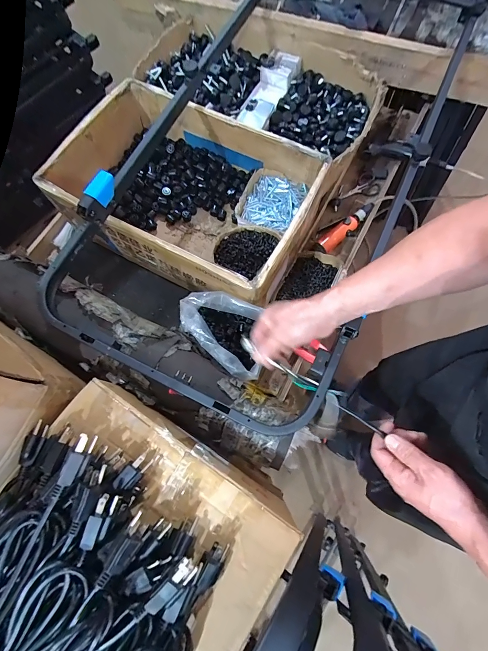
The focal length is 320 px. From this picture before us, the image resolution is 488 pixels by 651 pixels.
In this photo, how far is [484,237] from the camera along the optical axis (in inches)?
13.33

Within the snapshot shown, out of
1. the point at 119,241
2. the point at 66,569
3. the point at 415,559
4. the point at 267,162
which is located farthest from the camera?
the point at 415,559

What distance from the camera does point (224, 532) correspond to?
386 mm

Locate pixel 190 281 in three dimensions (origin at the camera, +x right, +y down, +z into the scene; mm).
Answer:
(-114, -93, 680)

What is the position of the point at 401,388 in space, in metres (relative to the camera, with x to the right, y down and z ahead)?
(0.353, 0.140, 0.715)

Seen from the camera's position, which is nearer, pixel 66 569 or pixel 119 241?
pixel 66 569

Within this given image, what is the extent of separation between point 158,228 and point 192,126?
256 millimetres

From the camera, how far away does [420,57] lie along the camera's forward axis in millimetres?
778

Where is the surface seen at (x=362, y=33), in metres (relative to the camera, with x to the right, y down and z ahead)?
(0.296, -0.731, 0.801)

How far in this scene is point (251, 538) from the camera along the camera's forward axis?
382 millimetres

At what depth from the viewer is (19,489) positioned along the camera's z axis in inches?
15.05

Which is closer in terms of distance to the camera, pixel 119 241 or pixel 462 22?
pixel 119 241

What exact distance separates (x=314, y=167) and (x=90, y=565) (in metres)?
0.774

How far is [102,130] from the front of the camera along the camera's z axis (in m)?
0.745

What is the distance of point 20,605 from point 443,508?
0.475 m

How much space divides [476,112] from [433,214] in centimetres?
94.4

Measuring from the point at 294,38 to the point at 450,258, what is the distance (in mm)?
839

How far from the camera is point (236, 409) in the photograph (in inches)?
19.20

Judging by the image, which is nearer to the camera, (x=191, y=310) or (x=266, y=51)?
(x=191, y=310)

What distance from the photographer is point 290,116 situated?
2.768 ft

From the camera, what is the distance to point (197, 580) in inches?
13.73

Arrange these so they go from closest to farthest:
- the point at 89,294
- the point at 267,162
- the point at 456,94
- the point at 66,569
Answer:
the point at 66,569 < the point at 89,294 < the point at 267,162 < the point at 456,94

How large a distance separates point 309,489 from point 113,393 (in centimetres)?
105.6
